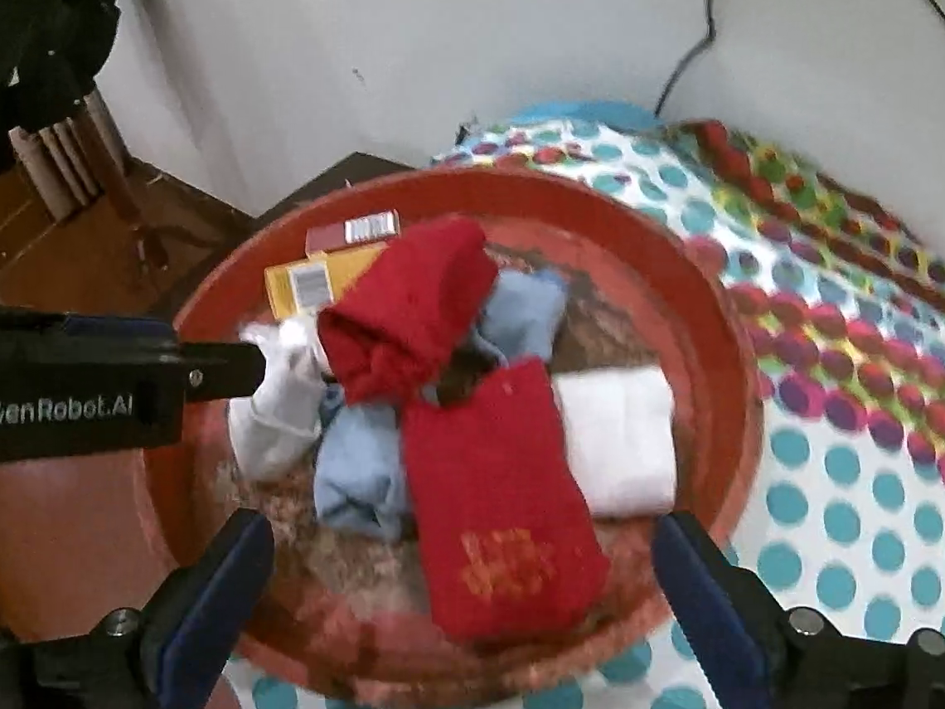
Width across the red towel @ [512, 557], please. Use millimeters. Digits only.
60
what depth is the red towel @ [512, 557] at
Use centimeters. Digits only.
16.5
